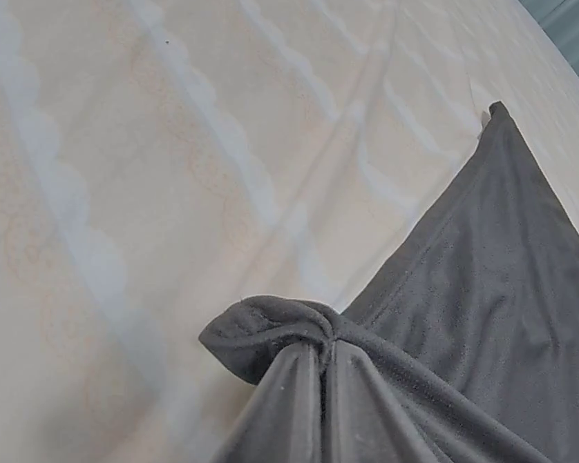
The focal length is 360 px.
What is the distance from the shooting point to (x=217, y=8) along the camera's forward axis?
0.193 meters

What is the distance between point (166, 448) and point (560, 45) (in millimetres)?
1691

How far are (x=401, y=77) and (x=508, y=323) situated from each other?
20.0 cm

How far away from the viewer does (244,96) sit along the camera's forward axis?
0.179 meters

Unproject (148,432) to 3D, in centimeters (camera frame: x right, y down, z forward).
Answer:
(-4.7, 6.8, 11.1)

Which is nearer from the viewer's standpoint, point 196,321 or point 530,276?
point 196,321

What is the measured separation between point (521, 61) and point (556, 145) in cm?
20.2

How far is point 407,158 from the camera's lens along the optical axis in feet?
0.739

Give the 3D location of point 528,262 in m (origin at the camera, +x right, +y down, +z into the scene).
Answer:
(0.180, 0.030, 0.242)

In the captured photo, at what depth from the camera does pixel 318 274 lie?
0.162m

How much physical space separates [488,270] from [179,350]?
0.185 m

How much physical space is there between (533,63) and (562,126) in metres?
0.177

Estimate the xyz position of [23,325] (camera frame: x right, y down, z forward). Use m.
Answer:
(-0.086, 0.033, 0.104)

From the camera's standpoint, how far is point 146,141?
144 millimetres

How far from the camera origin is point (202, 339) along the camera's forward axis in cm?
12.7

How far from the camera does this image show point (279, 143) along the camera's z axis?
0.179 metres

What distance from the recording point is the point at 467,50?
1.214 ft

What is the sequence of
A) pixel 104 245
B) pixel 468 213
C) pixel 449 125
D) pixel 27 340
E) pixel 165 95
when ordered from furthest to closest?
pixel 449 125
pixel 468 213
pixel 165 95
pixel 104 245
pixel 27 340

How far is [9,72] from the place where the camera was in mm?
121

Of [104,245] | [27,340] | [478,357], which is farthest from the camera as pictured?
[478,357]

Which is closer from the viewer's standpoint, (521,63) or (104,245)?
(104,245)

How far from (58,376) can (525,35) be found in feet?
3.149

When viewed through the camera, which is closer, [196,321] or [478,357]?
[196,321]
